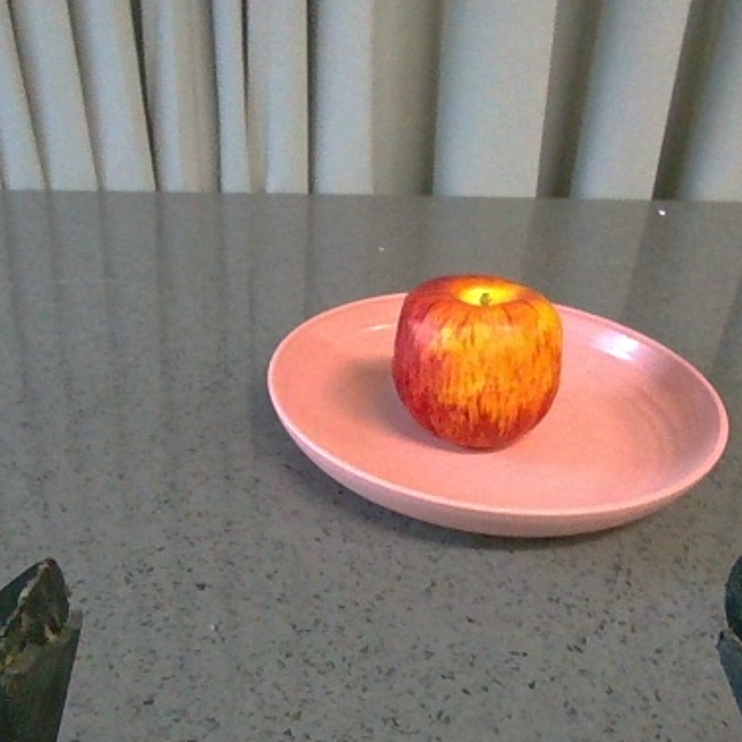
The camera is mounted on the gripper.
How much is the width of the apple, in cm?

6.7cm wide.

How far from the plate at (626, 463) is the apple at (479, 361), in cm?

The distance is about 8.5cm.

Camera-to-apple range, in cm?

I'd estimate 30.0cm.

